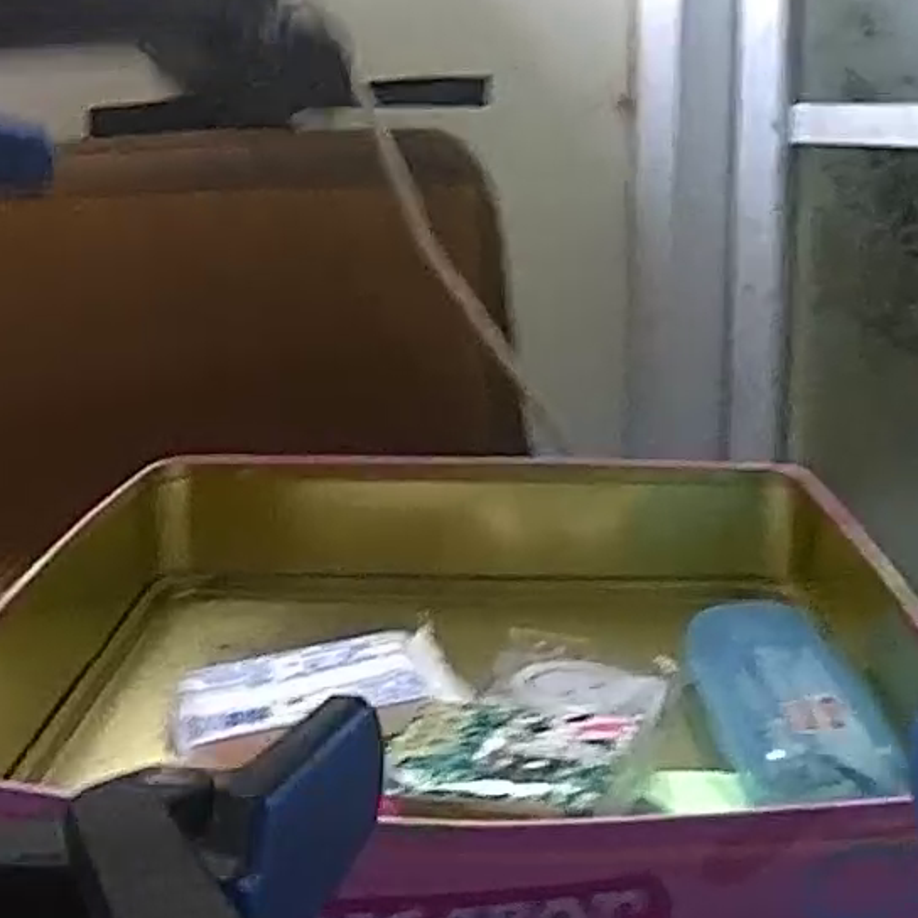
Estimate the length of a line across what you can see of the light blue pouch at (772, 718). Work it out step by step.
Actual size ≈ 5.5 cm
Edge pixels: (712, 750), (856, 674)
Size in the image = √((856 - 712)² + (750 - 674)²) = 163 px
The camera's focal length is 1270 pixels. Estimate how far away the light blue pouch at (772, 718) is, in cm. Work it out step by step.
Distance from the camera = focal length × actual size / size in the image = 1270 × 5.5 / 163 = 42.9 cm
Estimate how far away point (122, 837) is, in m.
0.081
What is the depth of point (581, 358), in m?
0.772
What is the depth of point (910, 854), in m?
0.285
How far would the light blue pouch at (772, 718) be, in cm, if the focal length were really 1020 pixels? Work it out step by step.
Distance from the camera = focal length × actual size / size in the image = 1020 × 5.5 / 163 = 34.4 cm
